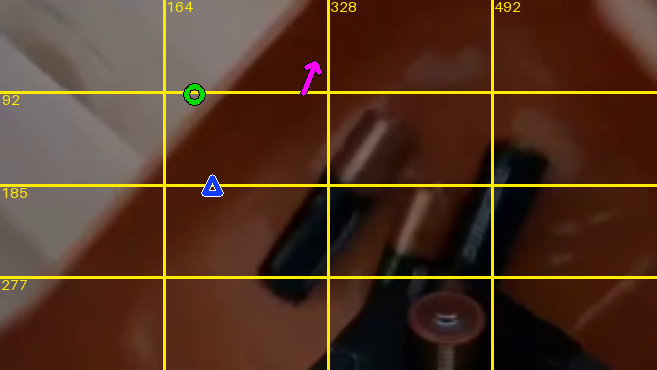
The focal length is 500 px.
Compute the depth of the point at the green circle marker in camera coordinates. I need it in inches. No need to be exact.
5 inches
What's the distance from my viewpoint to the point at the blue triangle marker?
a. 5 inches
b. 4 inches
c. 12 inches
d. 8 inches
a
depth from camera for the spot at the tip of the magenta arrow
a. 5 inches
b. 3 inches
a
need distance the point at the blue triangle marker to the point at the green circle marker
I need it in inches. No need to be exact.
1 inch
